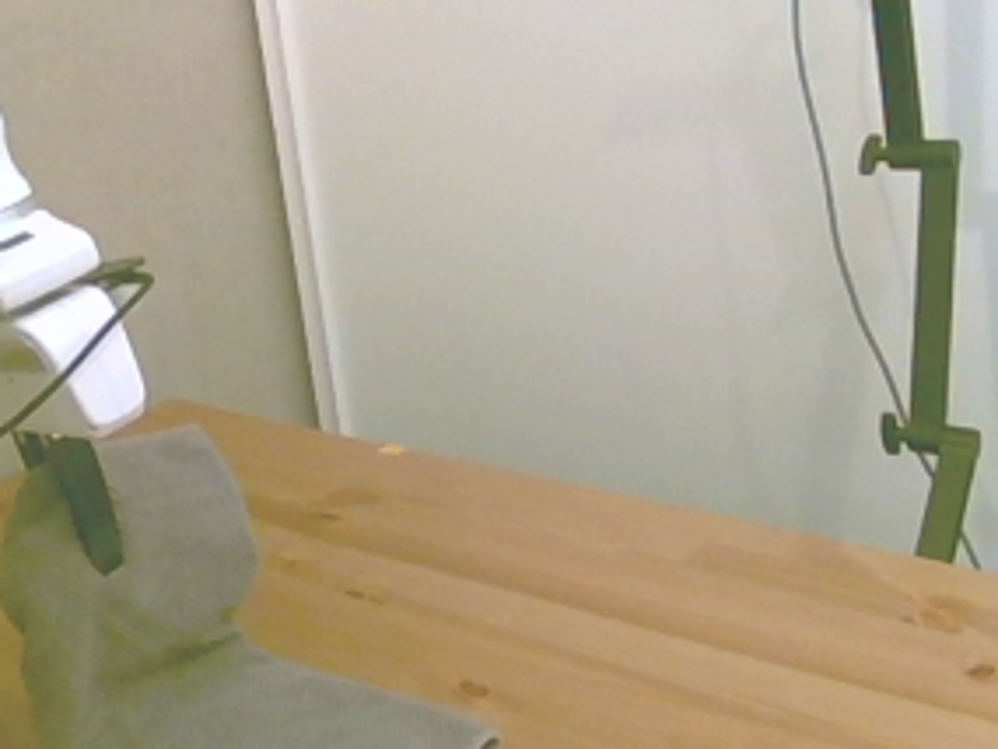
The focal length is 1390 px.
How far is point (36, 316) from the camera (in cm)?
71.5
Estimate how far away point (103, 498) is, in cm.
81.6
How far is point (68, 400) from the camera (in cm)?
73.5
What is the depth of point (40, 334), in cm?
71.3
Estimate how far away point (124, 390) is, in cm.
73.2
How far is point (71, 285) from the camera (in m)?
0.74
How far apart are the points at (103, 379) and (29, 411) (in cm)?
7.8
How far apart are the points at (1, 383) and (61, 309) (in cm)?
9.7
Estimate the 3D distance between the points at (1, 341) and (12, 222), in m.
0.07
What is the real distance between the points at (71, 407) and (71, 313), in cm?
5.2
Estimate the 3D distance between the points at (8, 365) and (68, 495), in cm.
8.9
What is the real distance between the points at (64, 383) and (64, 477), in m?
0.10
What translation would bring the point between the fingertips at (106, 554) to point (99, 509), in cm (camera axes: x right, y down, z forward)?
-0.1, -3.0, -1.7
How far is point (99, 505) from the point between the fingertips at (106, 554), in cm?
3.7
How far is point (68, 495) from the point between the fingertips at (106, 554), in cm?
5.0
